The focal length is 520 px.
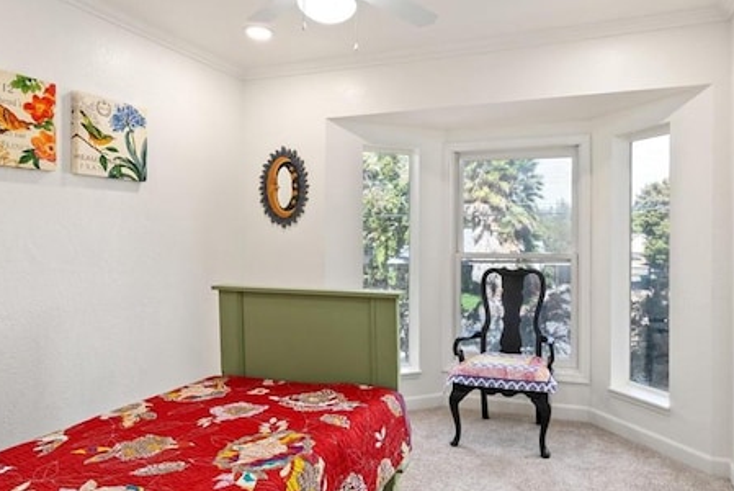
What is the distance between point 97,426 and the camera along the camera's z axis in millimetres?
2130

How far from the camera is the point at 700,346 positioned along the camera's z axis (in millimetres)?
2669

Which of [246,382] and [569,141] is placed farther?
[569,141]

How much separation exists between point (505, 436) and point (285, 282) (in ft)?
6.09

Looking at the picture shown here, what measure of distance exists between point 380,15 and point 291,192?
55.4 inches

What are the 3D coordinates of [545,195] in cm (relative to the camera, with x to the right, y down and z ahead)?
(133, -37, 375)

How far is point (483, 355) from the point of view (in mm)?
3444

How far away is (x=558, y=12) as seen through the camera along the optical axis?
9.09 ft

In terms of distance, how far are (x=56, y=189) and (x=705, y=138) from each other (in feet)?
11.0

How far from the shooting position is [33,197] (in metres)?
2.64

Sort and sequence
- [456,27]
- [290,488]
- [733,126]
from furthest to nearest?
[456,27]
[733,126]
[290,488]

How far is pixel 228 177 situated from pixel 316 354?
67.0 inches

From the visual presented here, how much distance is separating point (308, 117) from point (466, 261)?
5.23 feet

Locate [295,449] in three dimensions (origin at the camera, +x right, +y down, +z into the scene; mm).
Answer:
(-235, 686, 1794)

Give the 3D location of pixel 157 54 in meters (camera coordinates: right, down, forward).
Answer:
(-1.25, -1.15, 3.29)

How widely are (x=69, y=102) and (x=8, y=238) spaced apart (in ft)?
2.43

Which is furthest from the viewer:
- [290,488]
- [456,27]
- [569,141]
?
[569,141]

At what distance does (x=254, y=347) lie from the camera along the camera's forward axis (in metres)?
2.88

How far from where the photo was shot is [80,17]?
284cm

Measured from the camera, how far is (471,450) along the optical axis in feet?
10.2

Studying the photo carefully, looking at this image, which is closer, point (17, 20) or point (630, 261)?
point (17, 20)

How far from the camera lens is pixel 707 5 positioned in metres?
2.57
